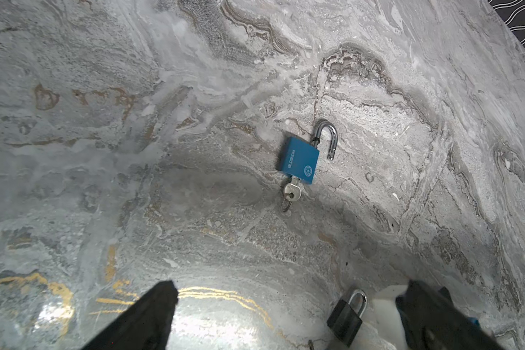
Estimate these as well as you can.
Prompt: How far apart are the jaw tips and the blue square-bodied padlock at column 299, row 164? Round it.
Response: The Euclidean distance from the gripper fingertips to the blue square-bodied padlock at column 299, row 164 is 15 centimeters.

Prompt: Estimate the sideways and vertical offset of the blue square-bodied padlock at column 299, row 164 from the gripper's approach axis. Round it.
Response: The alignment correction needed for the blue square-bodied padlock at column 299, row 164 in the end effector's frame is 1 centimeter to the right and 2 centimeters down.

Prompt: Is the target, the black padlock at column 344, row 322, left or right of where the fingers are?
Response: The lateral correction needed for the black padlock at column 344, row 322 is to the right.

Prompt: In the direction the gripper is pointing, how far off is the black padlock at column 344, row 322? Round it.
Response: Moving straight along its axis, the tool tip reaches the level of the black padlock at column 344, row 322 after 9 centimeters.

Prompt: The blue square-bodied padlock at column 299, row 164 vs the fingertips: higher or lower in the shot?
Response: In the shot, the blue square-bodied padlock at column 299, row 164 appears higher than the fingertips.

